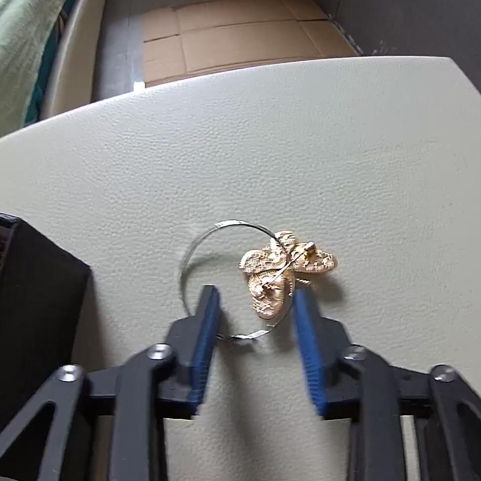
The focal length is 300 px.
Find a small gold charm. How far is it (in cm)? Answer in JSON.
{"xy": [270, 270], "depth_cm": 12.9}
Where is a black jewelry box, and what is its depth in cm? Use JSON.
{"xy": [40, 284], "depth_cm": 8.8}
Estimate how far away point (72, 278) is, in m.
0.111
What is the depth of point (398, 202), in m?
0.148
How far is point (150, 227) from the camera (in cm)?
13.8
